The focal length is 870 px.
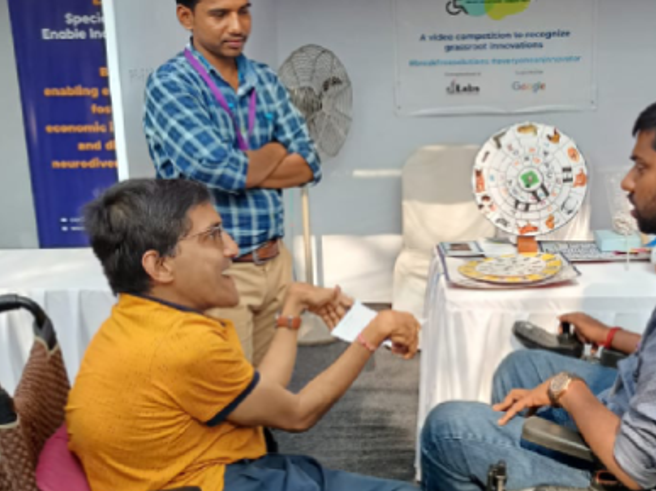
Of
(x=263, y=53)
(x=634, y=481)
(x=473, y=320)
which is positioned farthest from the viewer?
(x=263, y=53)

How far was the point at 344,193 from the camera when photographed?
5.35 meters

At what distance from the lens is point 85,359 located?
1.69 metres

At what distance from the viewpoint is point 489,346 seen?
2.61 m

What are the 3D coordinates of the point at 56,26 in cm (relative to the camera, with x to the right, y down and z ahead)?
(-142, -116, 473)

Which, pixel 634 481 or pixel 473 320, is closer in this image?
pixel 634 481

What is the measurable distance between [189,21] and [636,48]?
3.32 m

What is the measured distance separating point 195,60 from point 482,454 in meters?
1.40

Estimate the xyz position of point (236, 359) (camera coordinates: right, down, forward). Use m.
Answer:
(-0.17, 0.21, 1.63)

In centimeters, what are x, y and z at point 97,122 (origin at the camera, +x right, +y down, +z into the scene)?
(-122, -66, 479)

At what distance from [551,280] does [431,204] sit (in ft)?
7.63

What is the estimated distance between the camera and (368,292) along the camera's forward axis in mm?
5431

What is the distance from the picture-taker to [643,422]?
1.58 m

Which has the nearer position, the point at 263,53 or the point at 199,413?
the point at 199,413

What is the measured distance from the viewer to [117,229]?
1691 mm

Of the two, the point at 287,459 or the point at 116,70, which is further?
the point at 116,70

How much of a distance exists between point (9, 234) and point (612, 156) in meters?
3.55

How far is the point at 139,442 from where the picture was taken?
1.63 m

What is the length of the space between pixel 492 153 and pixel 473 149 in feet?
5.91

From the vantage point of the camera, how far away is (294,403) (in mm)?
1702

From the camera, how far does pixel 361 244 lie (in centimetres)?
538

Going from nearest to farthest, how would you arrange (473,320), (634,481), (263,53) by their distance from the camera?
(634,481) → (473,320) → (263,53)

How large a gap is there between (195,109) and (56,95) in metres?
2.55
